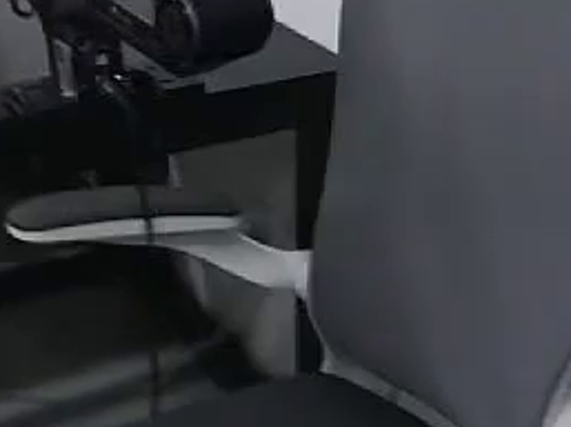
Range to the surface at (543, 187)? 3.1 ft.
Range to the surface at (194, 299)? 7.2 ft.
Range to the surface at (374, 394)? 4.2 ft.
Range to the surface at (234, 359)? 6.8 ft.
Range to the surface at (18, 283)? 7.4 ft.
Range to the surface at (132, 5)? 3.7 ft.
I'm wondering how far the surface at (234, 359) is from the surface at (374, 394). approx 2.7 ft
How far is the surface at (18, 283) located from the surface at (194, 299)? About 1.2 ft apart.
